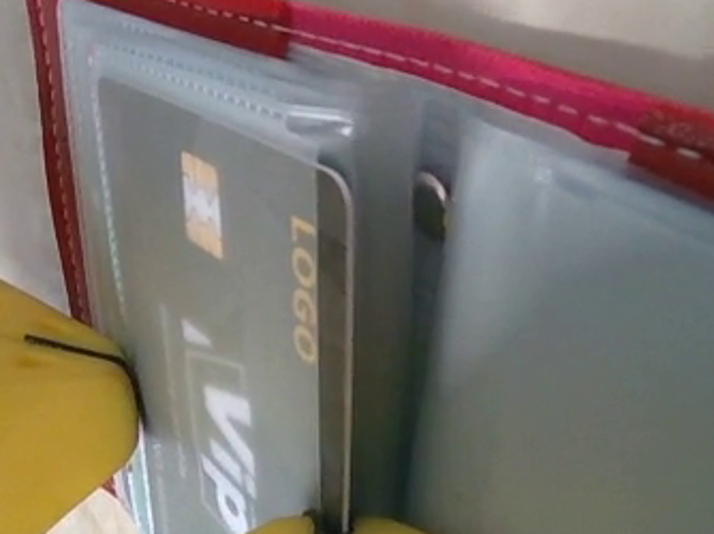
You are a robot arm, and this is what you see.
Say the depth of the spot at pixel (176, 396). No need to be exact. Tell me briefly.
Estimated at 120 millimetres.

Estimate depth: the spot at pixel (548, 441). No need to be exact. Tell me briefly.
75 millimetres, roughly.

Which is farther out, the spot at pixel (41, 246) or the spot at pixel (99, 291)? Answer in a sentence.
My answer is the spot at pixel (41, 246).

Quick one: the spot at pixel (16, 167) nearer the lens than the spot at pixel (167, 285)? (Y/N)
N

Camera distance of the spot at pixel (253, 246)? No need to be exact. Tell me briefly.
Close to 93 millimetres.

